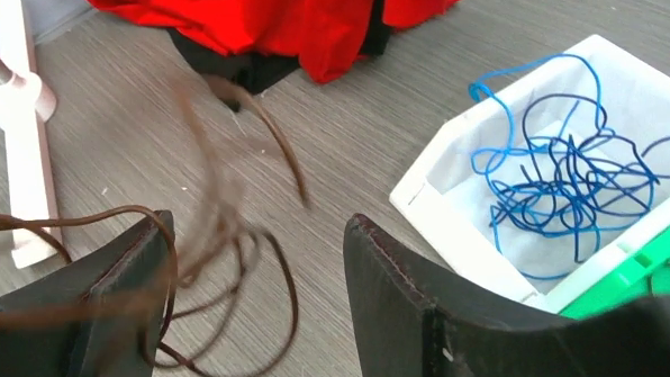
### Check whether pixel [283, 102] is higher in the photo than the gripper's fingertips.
Yes.

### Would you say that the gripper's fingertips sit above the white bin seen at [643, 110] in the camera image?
No.

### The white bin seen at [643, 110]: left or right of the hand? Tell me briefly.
My answer: right.

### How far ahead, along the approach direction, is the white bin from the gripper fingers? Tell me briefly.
154 millimeters forward.

